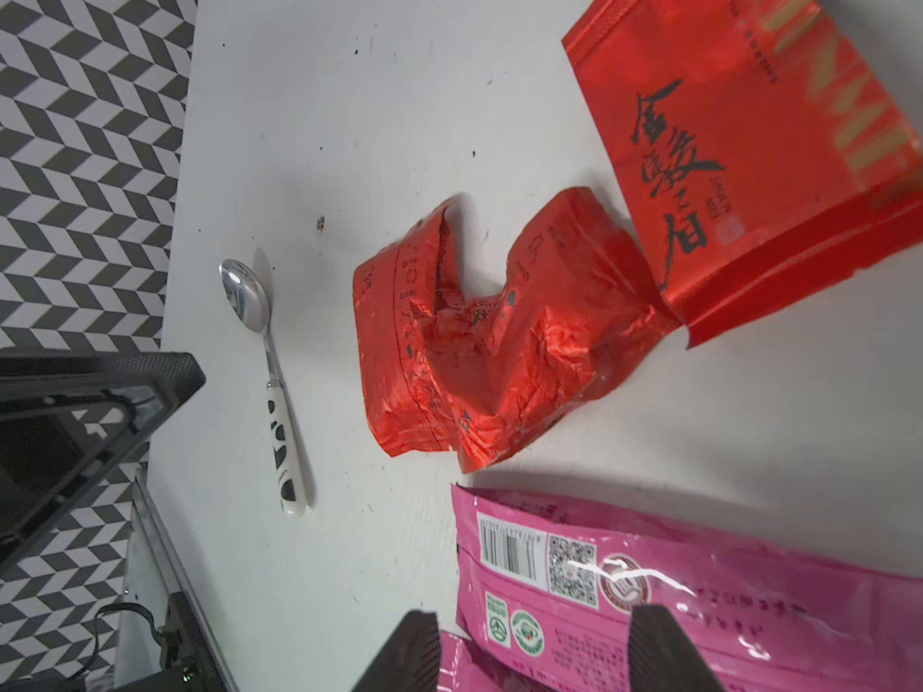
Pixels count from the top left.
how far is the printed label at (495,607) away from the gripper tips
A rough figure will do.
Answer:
7 cm.
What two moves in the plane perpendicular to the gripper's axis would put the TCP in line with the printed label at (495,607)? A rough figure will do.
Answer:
Left 1 cm, down 5 cm.
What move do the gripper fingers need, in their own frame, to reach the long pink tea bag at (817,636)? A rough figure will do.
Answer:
Right 7 cm, down 1 cm, forward 1 cm.
